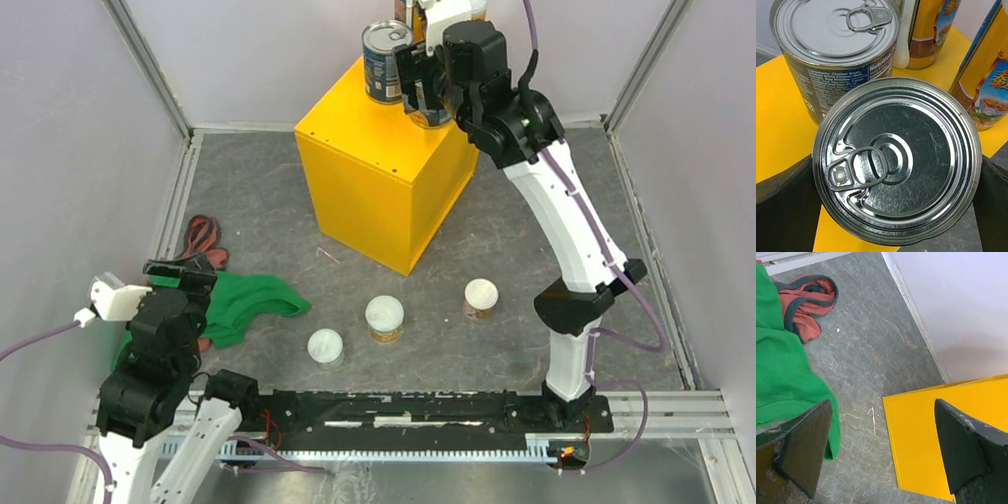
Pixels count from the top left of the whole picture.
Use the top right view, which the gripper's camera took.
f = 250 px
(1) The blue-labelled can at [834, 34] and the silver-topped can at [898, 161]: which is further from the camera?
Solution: The blue-labelled can.
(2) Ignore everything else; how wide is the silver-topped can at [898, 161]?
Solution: 8.3 cm.
